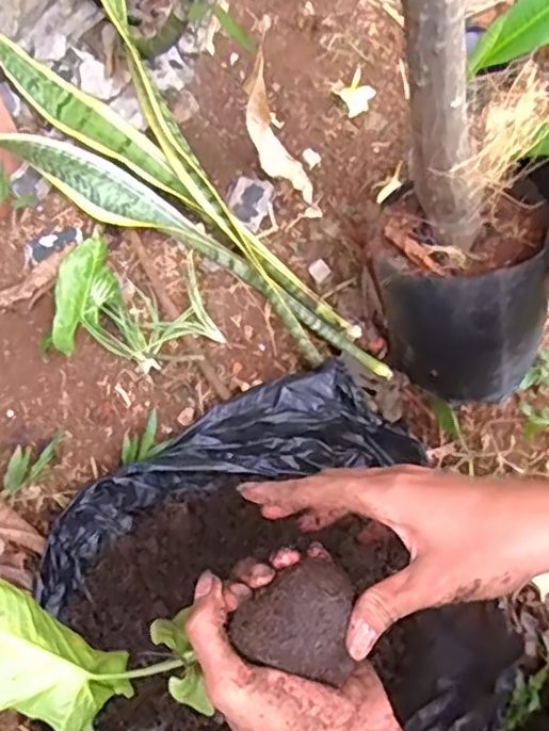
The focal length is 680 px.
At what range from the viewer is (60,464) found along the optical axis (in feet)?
2.156

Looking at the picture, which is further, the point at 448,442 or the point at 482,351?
the point at 448,442

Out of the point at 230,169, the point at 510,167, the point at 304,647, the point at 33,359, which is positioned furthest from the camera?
the point at 230,169

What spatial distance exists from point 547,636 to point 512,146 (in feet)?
1.414

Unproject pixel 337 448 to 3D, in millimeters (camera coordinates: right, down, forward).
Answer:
(60, 79, 649)

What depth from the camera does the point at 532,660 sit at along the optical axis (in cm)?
61.6

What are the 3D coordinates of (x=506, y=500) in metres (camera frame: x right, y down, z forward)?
(0.109, 0.064, 0.323)

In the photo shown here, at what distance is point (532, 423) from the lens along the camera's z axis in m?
0.706

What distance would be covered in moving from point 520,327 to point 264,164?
0.317 metres

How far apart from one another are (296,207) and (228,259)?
0.106 meters

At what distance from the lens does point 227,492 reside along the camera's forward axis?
62.2 cm

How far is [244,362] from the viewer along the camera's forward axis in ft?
2.318

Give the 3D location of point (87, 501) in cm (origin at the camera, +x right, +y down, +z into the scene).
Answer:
(-16.4, 11.9, 58.8)

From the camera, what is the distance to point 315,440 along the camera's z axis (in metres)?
0.652

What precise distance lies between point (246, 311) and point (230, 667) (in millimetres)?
443

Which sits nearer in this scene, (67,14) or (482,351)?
(482,351)

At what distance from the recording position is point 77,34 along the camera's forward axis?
0.780m

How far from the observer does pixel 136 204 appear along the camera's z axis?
727 mm

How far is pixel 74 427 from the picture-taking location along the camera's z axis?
26.19 inches

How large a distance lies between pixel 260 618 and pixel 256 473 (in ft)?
0.972

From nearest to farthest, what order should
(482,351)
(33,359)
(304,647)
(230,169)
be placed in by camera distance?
(304,647) < (482,351) < (33,359) < (230,169)

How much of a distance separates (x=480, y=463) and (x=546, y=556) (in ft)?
1.267

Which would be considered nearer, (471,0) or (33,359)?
(33,359)
